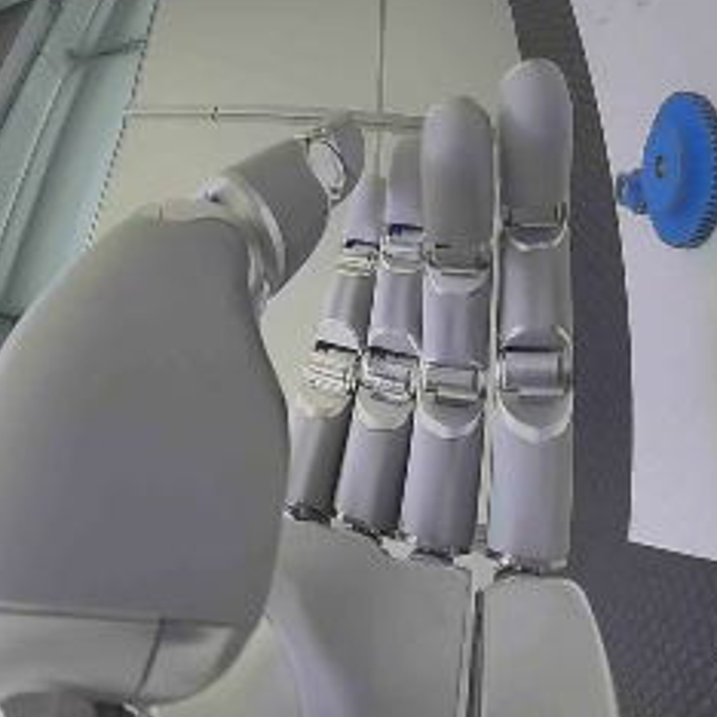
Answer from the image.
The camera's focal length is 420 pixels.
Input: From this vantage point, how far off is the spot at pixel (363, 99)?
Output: 1.174 metres
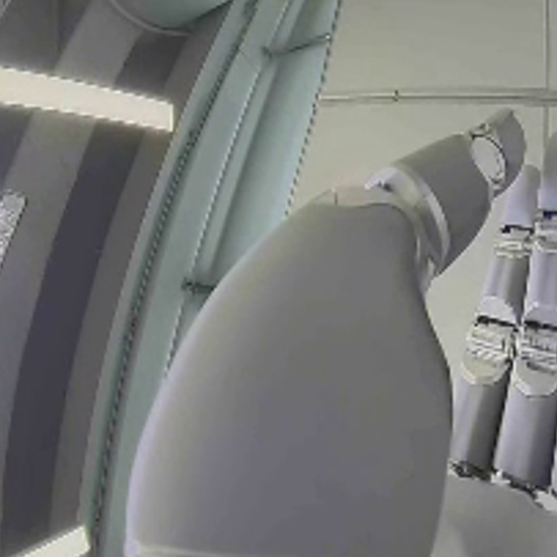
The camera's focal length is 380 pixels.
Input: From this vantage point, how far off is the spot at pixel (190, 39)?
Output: 1.905 metres
